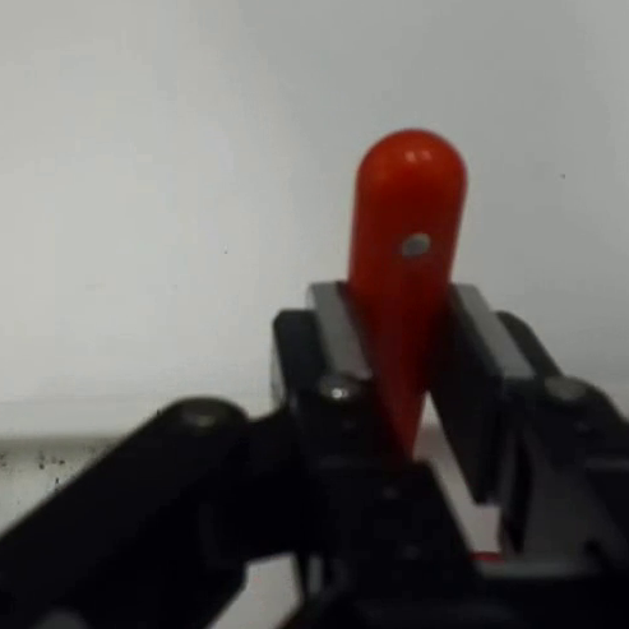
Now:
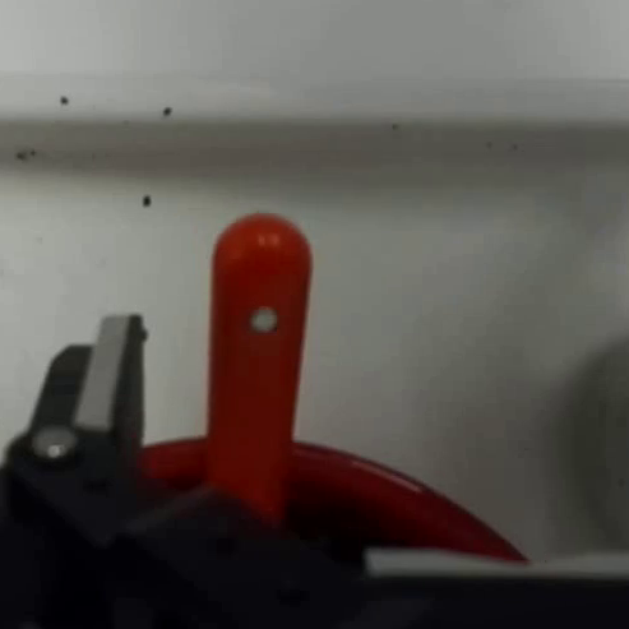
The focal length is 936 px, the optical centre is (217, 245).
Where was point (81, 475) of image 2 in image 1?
on the gripper
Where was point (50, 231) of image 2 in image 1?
hidden
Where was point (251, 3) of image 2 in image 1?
hidden
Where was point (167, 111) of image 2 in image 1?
hidden
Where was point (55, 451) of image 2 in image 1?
on the gripper
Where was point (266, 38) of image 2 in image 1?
hidden
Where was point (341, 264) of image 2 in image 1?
hidden
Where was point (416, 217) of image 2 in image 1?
hidden
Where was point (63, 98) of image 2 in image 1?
hidden
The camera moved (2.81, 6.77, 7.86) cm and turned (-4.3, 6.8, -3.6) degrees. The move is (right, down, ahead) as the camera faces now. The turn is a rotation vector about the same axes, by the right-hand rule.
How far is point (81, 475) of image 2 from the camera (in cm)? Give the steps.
Same point in image 1: it moves with the camera, so can't triangulate
Depth by eye ≈ 11.1 cm
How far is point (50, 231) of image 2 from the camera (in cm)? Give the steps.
Same point in image 1: hidden, so can't triangulate
Depth by eye ≈ 24.9 cm
